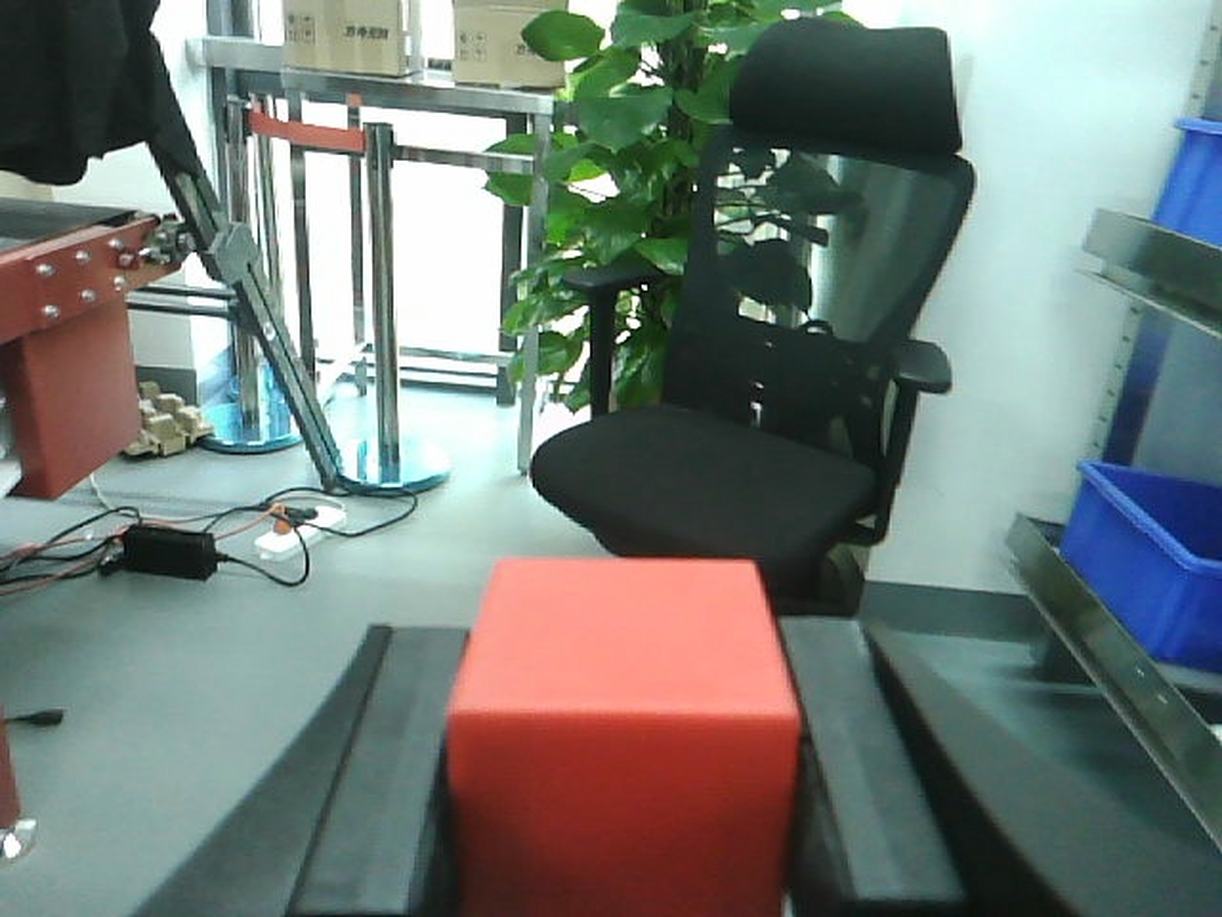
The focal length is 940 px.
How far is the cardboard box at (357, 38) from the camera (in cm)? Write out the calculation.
Physical size ~ 27.4 cm
Edge pixels: (285, 38), (405, 38)
Size in pixels = 405 - 285 = 120 px
Depth = focal length * physical size / size in pixels = 940 * 27.4 / 120 = 214.6 cm
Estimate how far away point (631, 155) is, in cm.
202.1
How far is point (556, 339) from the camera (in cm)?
243.1
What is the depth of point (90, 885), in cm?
125.2
